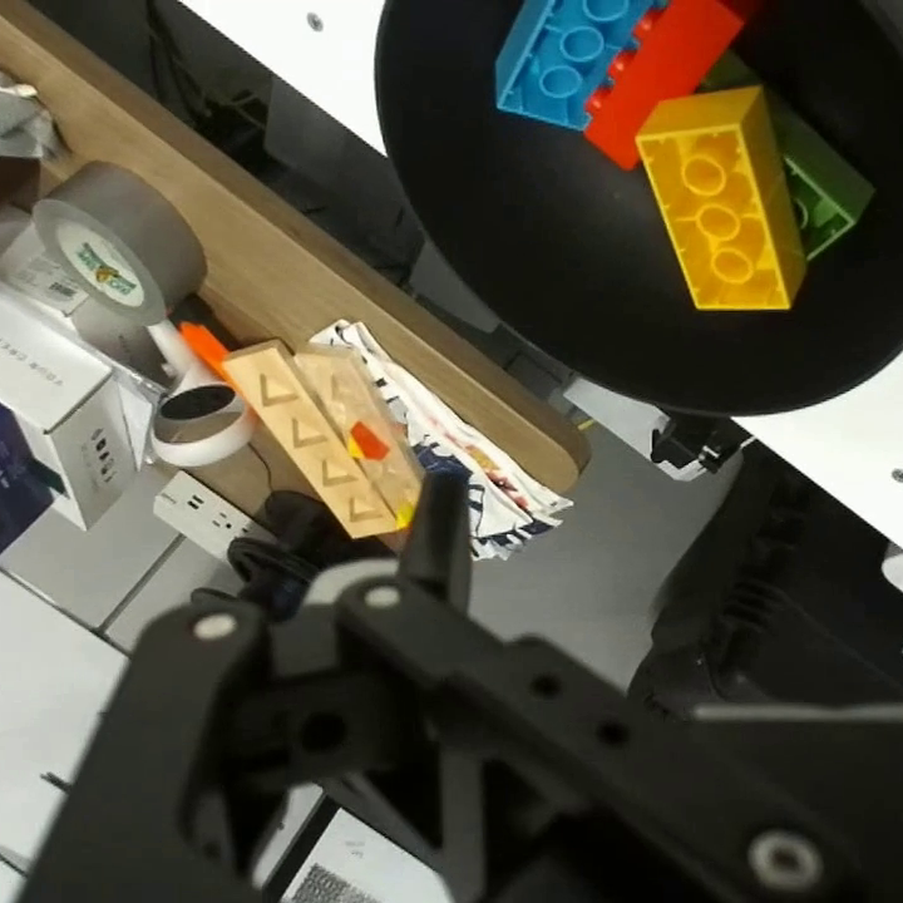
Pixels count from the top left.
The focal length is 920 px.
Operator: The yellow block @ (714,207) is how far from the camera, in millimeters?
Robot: 271 millimeters
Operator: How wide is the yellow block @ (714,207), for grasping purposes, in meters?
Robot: 0.038 meters
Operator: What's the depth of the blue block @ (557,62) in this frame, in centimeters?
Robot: 26.4 centimeters
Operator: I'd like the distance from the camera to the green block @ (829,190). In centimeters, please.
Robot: 27.2 centimeters
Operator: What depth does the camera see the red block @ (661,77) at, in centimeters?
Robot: 26.1 centimeters
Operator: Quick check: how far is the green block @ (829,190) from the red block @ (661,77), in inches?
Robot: 2.3 inches
